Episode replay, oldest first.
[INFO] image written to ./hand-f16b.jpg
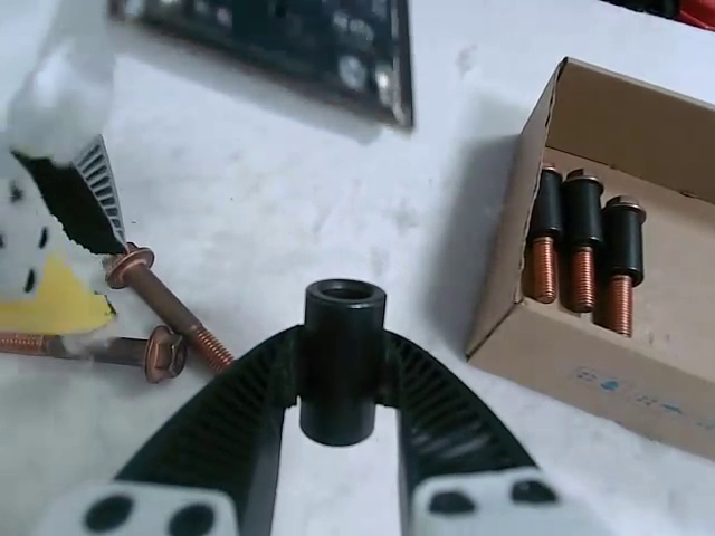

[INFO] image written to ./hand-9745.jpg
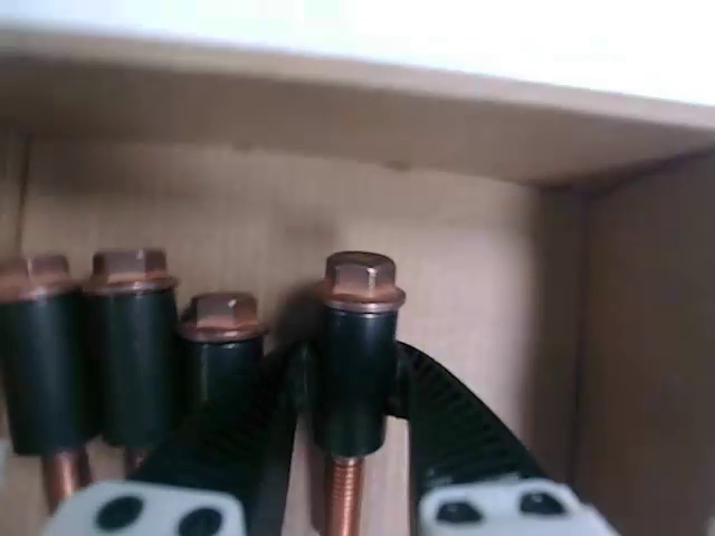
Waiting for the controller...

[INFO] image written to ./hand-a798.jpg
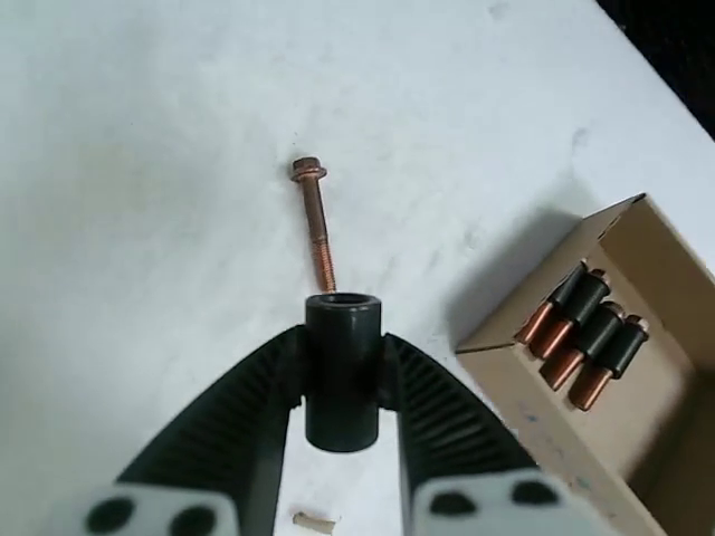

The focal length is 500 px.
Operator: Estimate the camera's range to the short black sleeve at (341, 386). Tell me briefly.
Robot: Depth: 0.122 m.
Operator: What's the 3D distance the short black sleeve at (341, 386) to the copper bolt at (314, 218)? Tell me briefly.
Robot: Just about 0.165 m.
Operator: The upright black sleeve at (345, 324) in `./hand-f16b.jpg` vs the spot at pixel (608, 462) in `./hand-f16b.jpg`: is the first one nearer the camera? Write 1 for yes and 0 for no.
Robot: 1
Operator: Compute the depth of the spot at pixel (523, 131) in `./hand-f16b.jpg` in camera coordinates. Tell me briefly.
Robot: Depth: 0.269 m.
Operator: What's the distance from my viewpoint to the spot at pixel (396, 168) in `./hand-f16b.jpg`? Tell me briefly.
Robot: The depth is 0.256 m.
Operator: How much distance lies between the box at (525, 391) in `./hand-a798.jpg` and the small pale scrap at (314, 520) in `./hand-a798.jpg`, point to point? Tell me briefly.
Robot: Just about 0.121 m.
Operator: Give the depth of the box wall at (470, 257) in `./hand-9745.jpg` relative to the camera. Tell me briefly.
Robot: Roughly 0.129 m.
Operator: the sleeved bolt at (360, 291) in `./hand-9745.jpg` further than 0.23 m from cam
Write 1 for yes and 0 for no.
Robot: 0
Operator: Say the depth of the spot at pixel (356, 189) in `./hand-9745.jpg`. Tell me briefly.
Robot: About 0.127 m.
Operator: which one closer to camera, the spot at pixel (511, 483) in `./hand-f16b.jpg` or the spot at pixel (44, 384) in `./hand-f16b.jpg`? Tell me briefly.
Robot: Pretty sure it's the spot at pixel (511, 483) in `./hand-f16b.jpg`.
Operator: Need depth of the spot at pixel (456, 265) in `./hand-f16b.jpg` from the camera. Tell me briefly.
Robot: Roughly 0.229 m.
